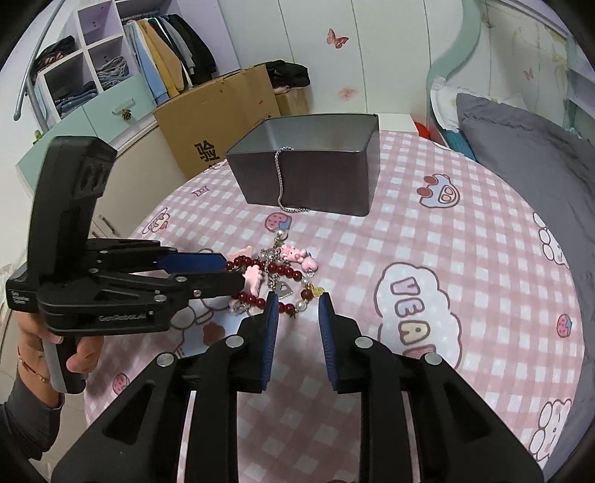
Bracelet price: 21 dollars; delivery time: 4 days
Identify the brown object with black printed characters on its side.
A cardboard box
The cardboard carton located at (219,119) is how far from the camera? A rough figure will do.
~73 centimeters
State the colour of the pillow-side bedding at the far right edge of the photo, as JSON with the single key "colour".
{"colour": "grey"}
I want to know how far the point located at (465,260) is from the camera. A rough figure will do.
~15 centimeters
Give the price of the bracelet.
21 dollars
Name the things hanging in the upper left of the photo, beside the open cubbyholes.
They are clothes hanging in a wardrobe.
